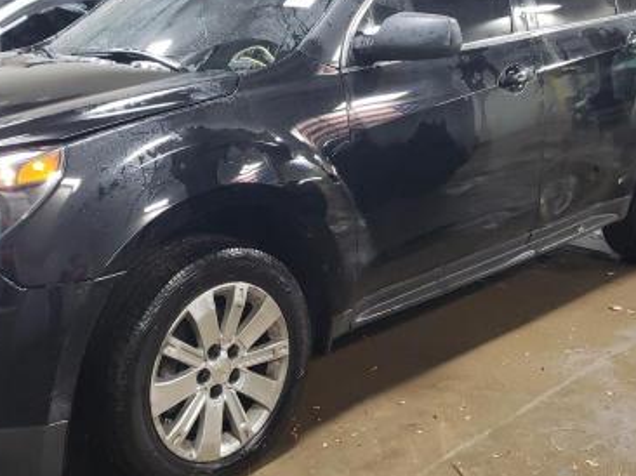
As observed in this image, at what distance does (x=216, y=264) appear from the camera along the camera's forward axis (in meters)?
2.27

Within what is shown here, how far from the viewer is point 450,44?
258 cm

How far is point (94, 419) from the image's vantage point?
215 cm

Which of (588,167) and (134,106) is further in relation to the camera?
(588,167)

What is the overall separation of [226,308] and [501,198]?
1.24m

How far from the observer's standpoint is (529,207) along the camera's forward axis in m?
3.28

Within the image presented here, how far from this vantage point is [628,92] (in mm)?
3642

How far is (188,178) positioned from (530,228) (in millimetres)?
1653

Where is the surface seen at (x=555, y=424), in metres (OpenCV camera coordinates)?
(0.76, 0.60, 2.86)

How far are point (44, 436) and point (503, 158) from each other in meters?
1.84

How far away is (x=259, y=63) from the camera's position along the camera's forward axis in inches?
98.3

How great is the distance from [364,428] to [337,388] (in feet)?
0.95

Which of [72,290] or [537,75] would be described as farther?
[537,75]

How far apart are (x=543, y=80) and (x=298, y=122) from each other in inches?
47.3

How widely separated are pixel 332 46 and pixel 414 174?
493mm

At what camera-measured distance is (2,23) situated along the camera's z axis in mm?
4951

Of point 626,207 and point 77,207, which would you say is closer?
point 77,207

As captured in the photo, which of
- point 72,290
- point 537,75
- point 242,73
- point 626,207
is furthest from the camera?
point 626,207

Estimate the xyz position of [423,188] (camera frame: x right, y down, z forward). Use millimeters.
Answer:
(337, -161, 2796)

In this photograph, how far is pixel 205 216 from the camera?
2.25 meters

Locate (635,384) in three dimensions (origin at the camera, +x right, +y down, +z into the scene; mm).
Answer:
(1119, 517, 3161)

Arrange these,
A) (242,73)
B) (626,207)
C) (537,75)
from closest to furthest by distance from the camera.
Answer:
(242,73)
(537,75)
(626,207)

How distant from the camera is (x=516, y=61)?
3.11 metres
